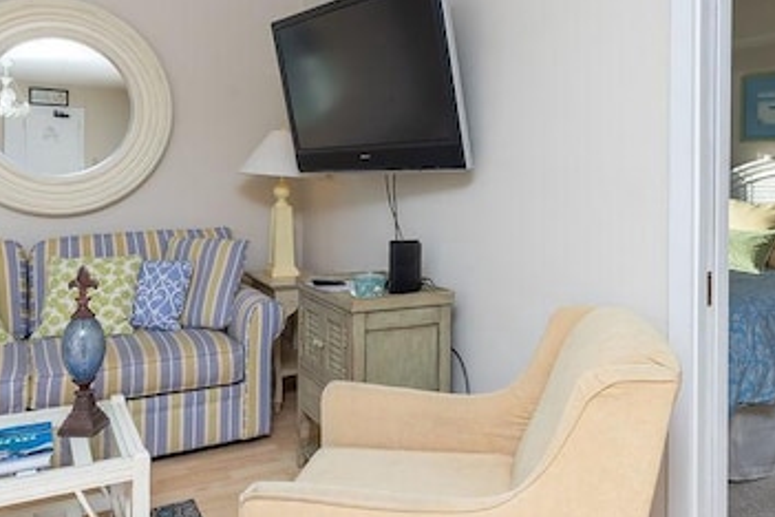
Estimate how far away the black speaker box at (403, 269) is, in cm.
252.3
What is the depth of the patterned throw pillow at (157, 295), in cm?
302.1
